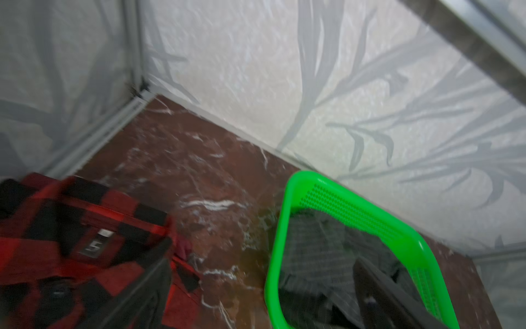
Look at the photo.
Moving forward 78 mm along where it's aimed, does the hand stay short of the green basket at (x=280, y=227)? yep
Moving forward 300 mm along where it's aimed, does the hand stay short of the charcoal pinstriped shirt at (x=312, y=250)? nope
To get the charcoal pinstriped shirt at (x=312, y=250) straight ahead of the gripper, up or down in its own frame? down
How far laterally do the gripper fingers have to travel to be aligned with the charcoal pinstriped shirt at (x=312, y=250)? 0.097 m to the right
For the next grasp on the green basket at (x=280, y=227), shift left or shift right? right
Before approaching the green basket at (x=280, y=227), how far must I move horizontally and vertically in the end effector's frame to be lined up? 0.031 m to the right, 0.125 m down
